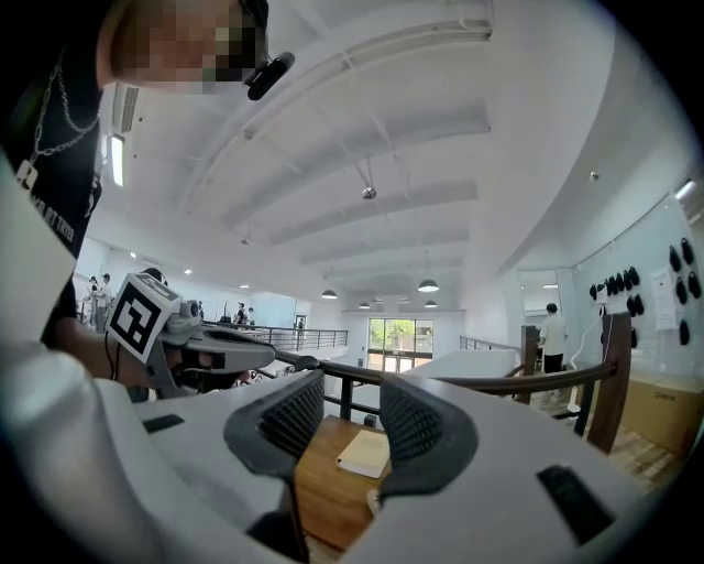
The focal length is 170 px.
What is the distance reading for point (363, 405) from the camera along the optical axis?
2.804 feet

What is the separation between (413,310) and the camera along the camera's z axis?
6805 mm

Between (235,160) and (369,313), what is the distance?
257.85 inches

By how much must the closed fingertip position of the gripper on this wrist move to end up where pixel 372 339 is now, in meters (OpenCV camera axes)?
(0.865, 2.313, 6.961)

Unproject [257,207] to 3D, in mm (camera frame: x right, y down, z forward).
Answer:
(-2069, -1711, 3134)

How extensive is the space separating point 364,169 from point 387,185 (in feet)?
1.984

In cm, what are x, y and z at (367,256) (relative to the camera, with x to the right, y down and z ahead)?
(48.6, -96.2, 525.7)

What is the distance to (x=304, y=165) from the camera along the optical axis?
2314 mm

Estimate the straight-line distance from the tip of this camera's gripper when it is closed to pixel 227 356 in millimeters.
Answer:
139

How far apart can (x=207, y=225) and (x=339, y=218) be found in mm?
3750

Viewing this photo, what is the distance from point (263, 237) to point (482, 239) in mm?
5733

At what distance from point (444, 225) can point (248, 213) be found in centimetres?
473.3

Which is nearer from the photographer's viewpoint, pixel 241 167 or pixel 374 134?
pixel 374 134

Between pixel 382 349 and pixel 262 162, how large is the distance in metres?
7.322

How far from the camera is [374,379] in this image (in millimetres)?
835

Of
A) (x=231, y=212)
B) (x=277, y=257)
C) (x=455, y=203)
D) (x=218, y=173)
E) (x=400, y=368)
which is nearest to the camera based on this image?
(x=218, y=173)

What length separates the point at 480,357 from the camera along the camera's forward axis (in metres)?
1.640

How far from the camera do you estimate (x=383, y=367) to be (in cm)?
682.3

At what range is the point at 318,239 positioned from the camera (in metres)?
4.708

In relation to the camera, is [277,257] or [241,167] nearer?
[241,167]

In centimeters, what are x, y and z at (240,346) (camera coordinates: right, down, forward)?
(-13.2, 7.1, 16.7)

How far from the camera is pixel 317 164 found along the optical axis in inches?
90.55

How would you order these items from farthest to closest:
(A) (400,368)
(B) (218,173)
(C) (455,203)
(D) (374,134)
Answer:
(A) (400,368) > (C) (455,203) > (B) (218,173) > (D) (374,134)

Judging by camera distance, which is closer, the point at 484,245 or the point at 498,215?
the point at 498,215

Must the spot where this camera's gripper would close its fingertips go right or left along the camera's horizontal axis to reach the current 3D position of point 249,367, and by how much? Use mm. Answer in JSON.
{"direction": "left", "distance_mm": 114}

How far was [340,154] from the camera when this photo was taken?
83.61 inches

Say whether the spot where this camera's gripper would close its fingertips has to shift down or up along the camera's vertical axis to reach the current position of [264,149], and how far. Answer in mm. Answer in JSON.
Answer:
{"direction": "up", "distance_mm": 2145}
